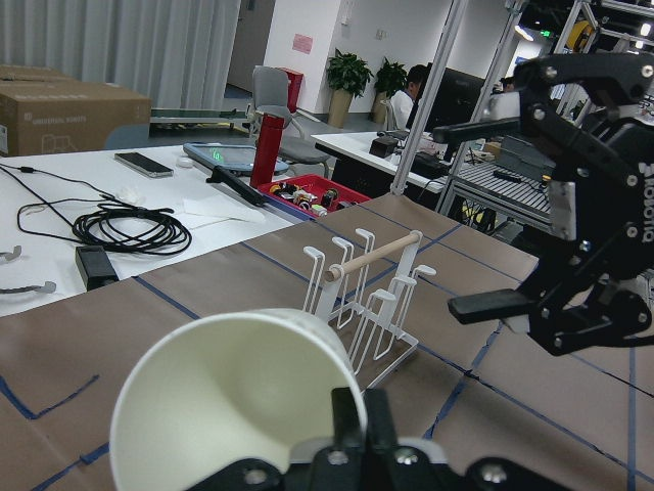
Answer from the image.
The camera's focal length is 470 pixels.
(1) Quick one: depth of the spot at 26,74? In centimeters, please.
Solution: Around 290.5 cm
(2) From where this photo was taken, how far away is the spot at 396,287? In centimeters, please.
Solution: Around 63.7 cm
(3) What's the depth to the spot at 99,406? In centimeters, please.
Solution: Around 49.8 cm
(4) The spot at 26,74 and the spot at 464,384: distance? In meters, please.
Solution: Around 3.275 m
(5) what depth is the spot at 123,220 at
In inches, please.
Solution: Around 40.1 in
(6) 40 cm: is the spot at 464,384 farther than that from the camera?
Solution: Yes
